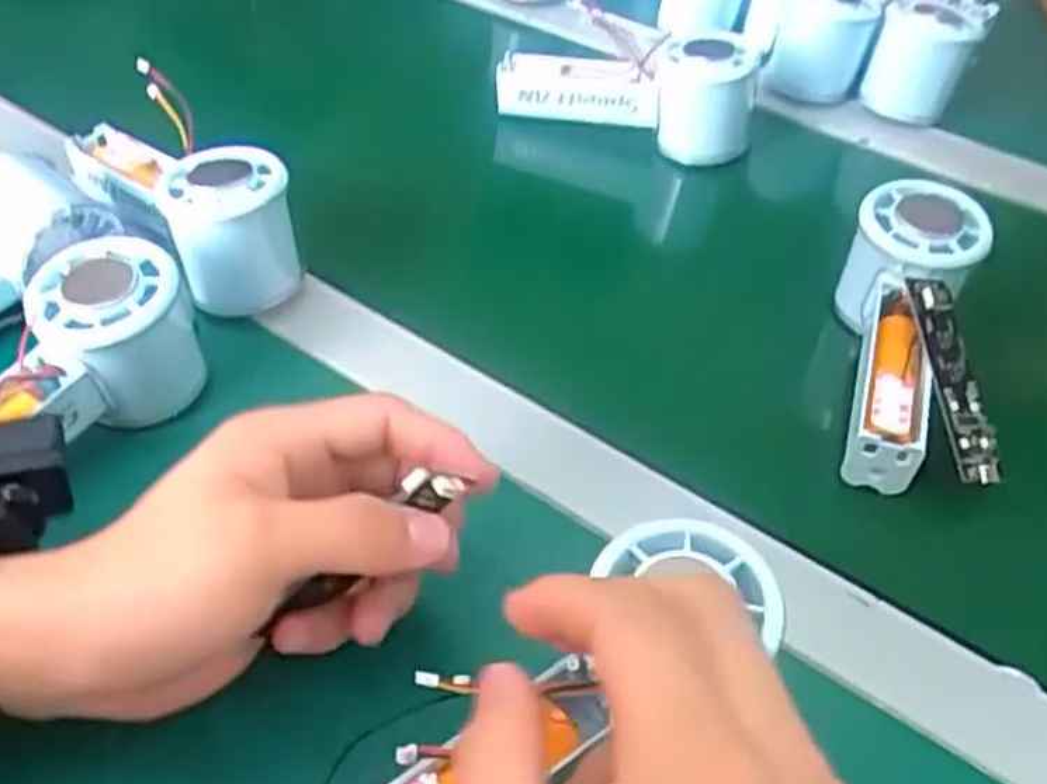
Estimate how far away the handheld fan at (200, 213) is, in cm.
46.7
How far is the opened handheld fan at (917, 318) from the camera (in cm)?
43.3
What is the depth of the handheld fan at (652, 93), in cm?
58.4
